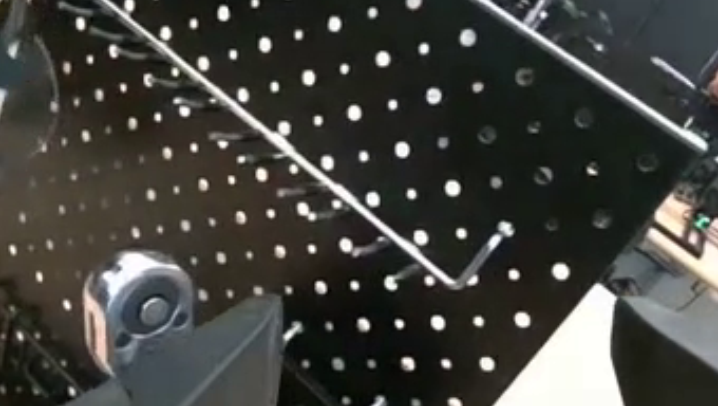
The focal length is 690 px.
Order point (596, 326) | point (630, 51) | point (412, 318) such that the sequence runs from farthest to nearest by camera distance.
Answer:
point (630, 51)
point (596, 326)
point (412, 318)

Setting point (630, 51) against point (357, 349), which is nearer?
point (357, 349)

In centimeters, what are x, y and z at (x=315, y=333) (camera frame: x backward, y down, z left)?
(-31.4, 5.9, 1.9)

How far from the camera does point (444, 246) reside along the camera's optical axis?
0.892 ft

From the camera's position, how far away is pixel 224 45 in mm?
302

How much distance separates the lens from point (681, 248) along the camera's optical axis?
220.1 centimetres

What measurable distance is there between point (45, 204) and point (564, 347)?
1.052 metres

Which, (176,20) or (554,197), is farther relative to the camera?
(176,20)

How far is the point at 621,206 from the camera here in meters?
0.235

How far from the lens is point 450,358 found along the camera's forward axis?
282 mm

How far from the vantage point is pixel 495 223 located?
25.9 cm

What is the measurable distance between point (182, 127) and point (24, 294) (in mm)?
173

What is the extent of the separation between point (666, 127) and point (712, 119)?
7.429ft

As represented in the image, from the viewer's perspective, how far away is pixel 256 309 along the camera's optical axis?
0.097m

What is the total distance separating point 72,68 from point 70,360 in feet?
0.561

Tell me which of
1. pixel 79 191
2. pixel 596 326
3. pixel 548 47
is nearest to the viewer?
pixel 548 47

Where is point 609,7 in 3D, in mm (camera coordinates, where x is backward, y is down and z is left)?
(-3379, -984, -1263)

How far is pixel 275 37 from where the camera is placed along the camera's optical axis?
0.288 m

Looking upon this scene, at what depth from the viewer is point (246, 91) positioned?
30.5 cm

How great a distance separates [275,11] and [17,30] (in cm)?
11.2

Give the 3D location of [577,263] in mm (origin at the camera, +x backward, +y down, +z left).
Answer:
(-247, 22, -80)

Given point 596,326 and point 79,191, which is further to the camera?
point 596,326

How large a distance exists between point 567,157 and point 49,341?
0.324 metres
